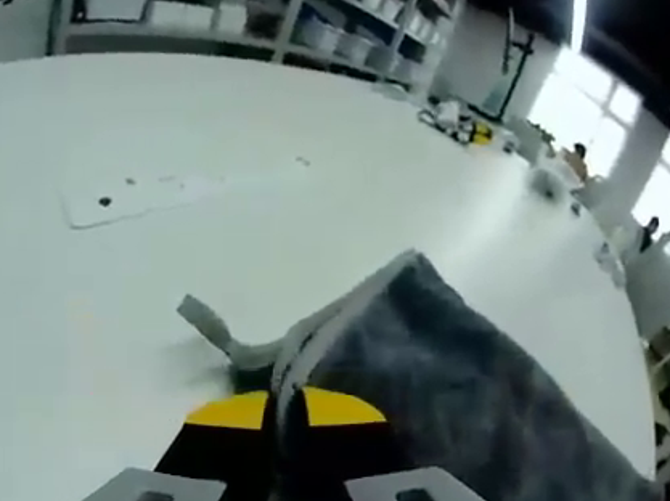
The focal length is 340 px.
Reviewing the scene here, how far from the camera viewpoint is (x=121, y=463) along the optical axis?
3.89 inches

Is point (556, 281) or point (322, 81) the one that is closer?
point (556, 281)

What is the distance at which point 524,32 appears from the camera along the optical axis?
437.2 cm

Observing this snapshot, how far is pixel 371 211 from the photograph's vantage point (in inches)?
13.92

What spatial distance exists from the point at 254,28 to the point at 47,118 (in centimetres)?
314.6

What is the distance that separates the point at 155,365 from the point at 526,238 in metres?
0.56

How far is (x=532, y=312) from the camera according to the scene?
0.33 m

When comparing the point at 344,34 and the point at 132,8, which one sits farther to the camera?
the point at 344,34

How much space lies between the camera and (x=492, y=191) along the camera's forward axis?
0.65 metres

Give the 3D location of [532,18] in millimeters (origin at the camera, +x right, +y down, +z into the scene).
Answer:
(3513, -3714, 3969)

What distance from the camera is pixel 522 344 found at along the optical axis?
27.7 centimetres

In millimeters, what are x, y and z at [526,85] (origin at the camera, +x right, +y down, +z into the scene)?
(3332, -2651, 4576)

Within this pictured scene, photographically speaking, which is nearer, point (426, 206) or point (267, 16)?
point (426, 206)

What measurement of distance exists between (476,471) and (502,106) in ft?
7.28

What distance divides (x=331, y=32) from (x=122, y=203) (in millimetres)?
3285

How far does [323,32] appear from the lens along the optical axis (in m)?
2.73

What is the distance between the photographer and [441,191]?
0.50 m
